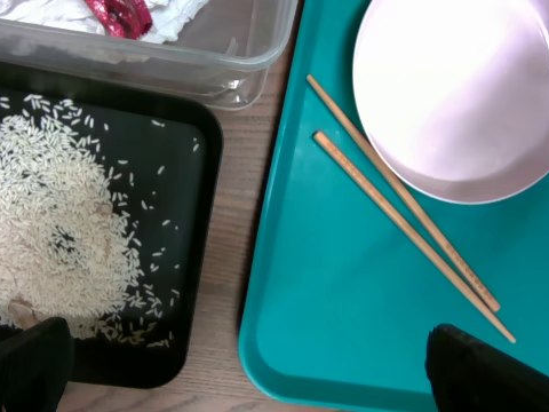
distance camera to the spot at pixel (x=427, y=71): 290 mm
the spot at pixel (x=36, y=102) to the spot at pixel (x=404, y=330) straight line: 325 mm
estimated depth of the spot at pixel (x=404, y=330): 309 mm
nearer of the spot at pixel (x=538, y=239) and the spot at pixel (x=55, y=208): the spot at pixel (x=55, y=208)
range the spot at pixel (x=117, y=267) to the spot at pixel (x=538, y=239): 340 mm
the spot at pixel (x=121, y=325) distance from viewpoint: 266 mm
